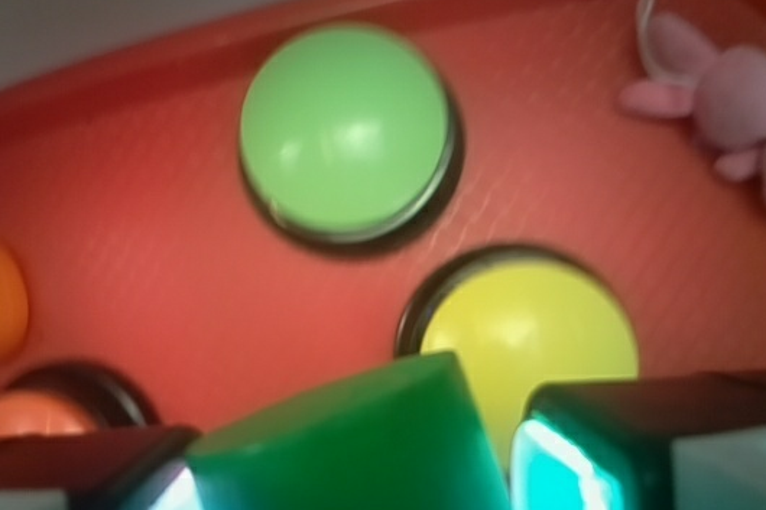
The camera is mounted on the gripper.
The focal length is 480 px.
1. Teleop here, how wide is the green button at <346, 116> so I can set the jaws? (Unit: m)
Around 0.072 meters
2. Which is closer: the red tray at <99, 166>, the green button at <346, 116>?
The green button
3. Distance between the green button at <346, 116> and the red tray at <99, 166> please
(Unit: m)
Around 0.118 meters
